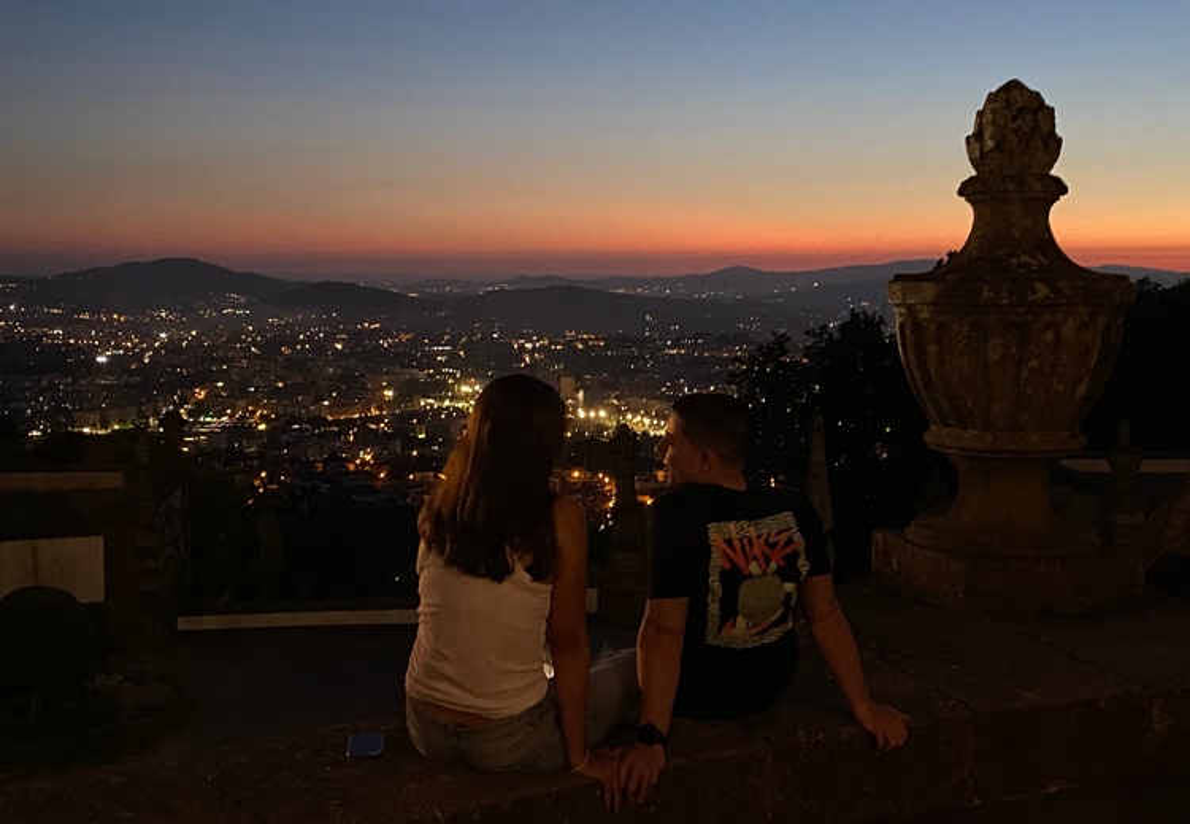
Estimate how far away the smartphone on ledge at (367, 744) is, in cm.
244.9
